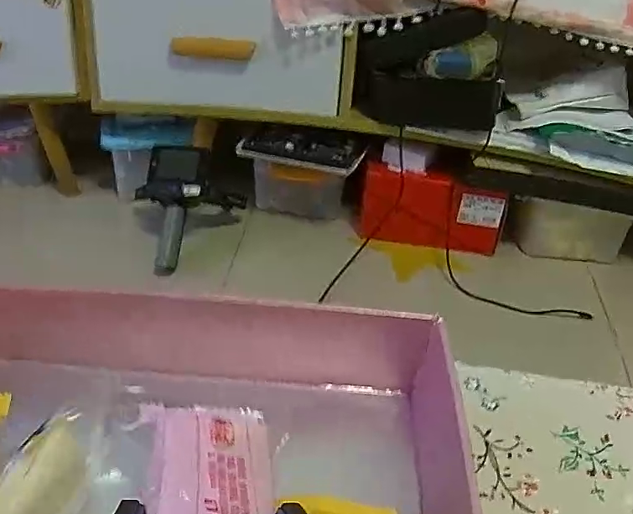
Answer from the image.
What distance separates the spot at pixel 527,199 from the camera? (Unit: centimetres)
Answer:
around 96.0 centimetres
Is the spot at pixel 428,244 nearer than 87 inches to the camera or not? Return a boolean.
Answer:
true
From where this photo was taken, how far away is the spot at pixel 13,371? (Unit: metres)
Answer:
around 0.262 metres
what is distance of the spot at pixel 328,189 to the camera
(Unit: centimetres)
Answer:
around 99.5 centimetres
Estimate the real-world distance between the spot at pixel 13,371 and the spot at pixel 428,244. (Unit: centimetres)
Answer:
around 79.0 centimetres
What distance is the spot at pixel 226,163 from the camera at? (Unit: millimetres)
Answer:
around 1002 millimetres
